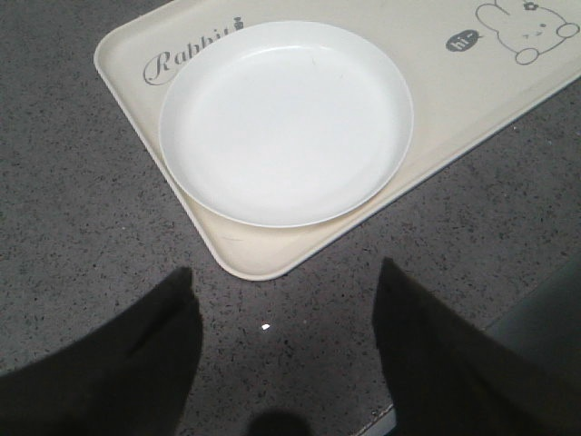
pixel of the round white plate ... [286, 123]
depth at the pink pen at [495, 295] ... Not found
